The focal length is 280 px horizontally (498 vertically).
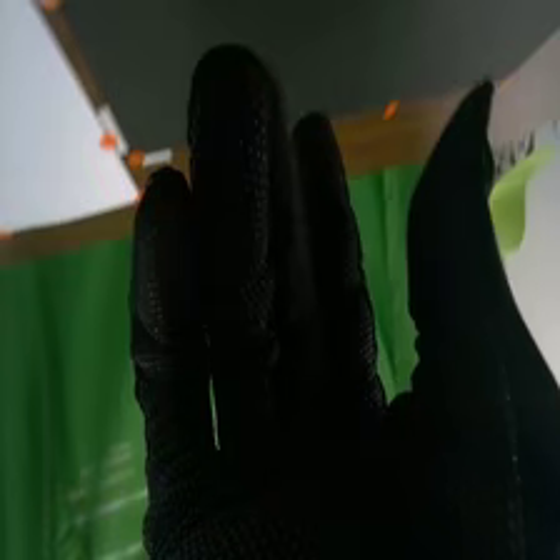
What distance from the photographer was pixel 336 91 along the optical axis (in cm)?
26.2

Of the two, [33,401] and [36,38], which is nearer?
[36,38]

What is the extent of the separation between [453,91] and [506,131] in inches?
8.48

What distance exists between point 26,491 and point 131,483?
1.122ft

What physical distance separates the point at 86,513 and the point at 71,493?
6.9cm

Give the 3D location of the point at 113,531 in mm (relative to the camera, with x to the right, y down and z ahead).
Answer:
(-659, 555, 1091)

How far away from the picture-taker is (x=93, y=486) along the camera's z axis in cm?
107.7

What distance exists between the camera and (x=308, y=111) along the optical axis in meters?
0.27

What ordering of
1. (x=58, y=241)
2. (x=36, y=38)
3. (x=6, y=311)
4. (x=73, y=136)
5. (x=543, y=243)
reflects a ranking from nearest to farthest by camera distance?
(x=36, y=38), (x=73, y=136), (x=58, y=241), (x=6, y=311), (x=543, y=243)

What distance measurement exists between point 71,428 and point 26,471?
0.15 meters

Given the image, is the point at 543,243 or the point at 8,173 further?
the point at 543,243

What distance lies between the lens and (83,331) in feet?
3.57

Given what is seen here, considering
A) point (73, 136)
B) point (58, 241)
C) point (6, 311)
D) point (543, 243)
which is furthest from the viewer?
point (543, 243)

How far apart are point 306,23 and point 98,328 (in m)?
1.18

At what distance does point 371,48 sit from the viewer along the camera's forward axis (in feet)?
0.76

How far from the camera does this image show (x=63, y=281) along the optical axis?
3.541 feet

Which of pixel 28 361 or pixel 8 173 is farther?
pixel 28 361

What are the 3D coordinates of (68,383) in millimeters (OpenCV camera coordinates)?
(-821, 228, 1074)

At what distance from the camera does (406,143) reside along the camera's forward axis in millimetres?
378

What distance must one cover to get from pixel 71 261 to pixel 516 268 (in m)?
3.23

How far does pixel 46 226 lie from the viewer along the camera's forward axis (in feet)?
0.96

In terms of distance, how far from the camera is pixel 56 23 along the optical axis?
0.15 meters

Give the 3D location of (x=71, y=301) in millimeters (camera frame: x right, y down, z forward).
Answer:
(-818, 50, 1084)
